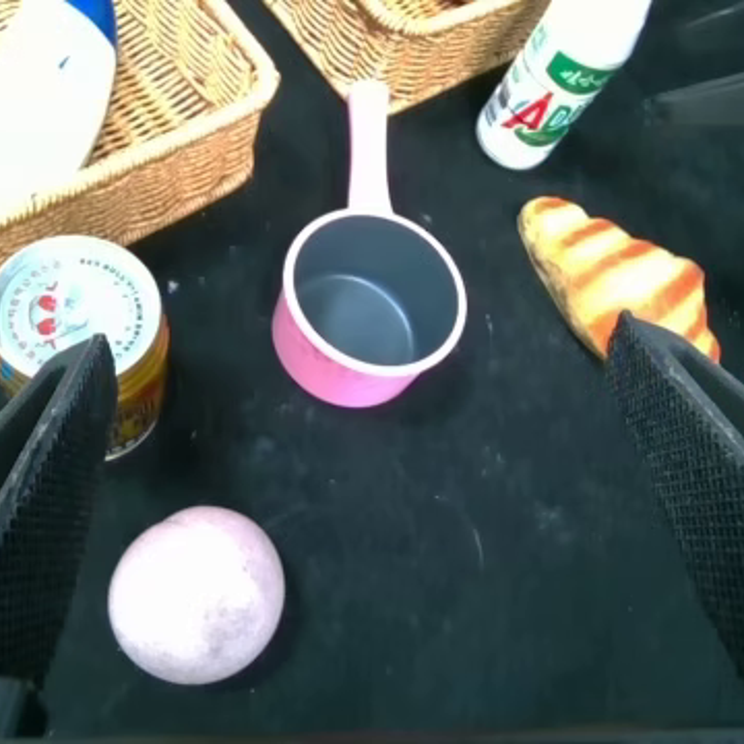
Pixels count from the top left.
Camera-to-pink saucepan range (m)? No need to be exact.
0.36 m.

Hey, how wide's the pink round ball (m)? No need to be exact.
0.07 m.

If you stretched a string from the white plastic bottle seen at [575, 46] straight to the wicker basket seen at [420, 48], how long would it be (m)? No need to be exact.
0.08 m.

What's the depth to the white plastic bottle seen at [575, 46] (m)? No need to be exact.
0.35 m.

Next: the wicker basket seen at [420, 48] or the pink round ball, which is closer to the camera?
The pink round ball.

